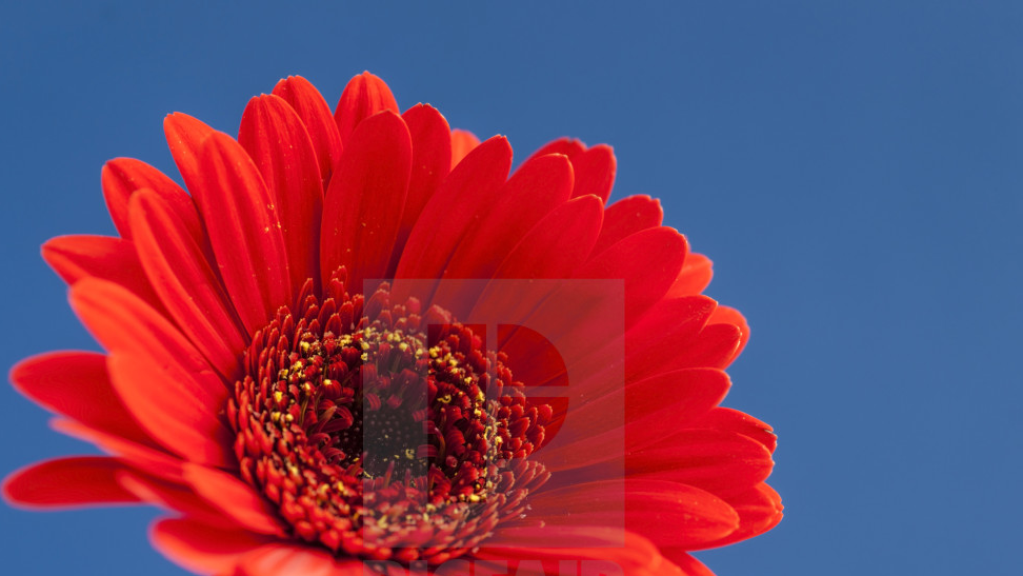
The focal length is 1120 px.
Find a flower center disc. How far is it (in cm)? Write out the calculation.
Pixel: (384, 429)
Edge pixels: (245, 364), (527, 490)
Span in pixels = sqrt((527 - 245)**2 + (490 - 364)**2) = 309 px
Actual span ~ 3.5 cm
Distance = focal length * actual span / span in pixels = 1120 * 3.5 / 309 = 12.7 cm
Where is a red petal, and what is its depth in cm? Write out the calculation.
Pixel: (288, 178)
Edge pixels: (265, 96), (315, 279)
Span in pixels = sqrt((315 - 265)**2 + (279 - 96)**2) = 190 px
Actual span ~ 2.0 cm
Distance = focal length * actual span / span in pixels = 1120 * 2.0 / 190 = 11.8 cm
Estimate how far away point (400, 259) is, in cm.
12.7
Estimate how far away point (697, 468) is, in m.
0.11
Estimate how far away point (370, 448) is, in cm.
13.1
